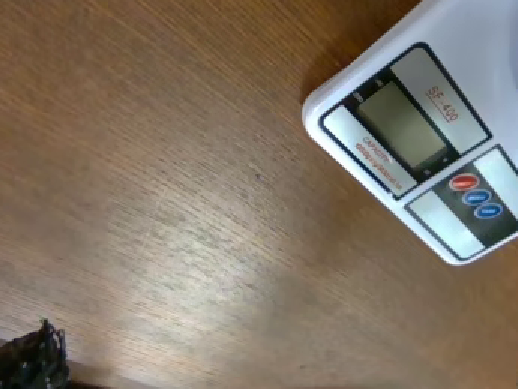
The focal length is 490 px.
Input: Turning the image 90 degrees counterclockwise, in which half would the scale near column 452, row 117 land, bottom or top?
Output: Top
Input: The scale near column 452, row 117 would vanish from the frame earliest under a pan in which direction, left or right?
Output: Left
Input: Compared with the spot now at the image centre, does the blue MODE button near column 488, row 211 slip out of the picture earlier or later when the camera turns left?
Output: Earlier
